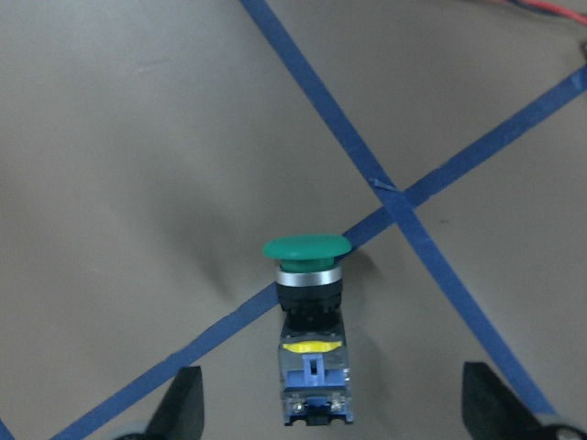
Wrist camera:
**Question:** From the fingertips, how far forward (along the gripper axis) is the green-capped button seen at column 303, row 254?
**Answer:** Around 18 millimetres

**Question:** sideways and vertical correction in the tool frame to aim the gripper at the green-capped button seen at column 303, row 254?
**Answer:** 10 millimetres left and 42 millimetres up

